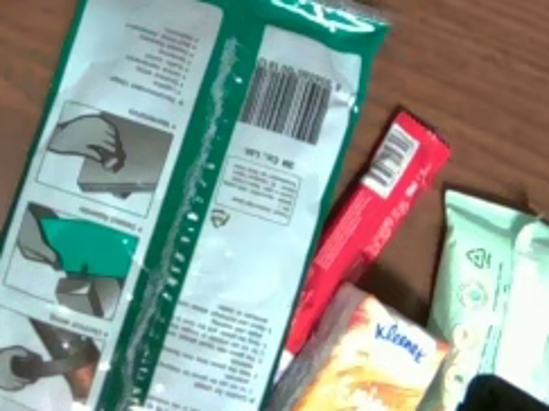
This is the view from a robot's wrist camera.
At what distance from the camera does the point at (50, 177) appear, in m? 0.309 m
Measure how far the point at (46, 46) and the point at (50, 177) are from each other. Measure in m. 0.062 m
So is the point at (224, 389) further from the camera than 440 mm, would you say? nope
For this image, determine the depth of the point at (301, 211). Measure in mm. 335 mm
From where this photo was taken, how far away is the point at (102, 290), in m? 0.316 m
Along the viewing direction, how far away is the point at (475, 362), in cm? 35.3 cm
